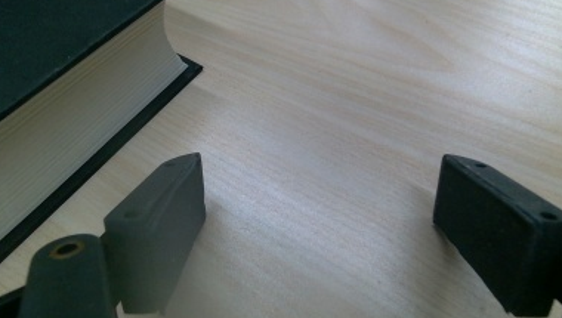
The point at 420,222 is at a depth of 10 cm.
From the lens, the point at 366,314 is about 9 cm away.
The segment joining the point at 61,188 and the point at 404,219 has a length of 11 cm.
The point at 404,219 has a depth from the camera of 10 cm.
Of the point at 292,36 and the point at 61,188, the camera is closer to the point at 61,188.
The point at 366,314 and the point at 420,222 sit about 3 cm from each other.
The distance between the lens and the point at 555,148 is 11 cm.
The z-distance from the camera to the point at 354,167 is 11 cm.
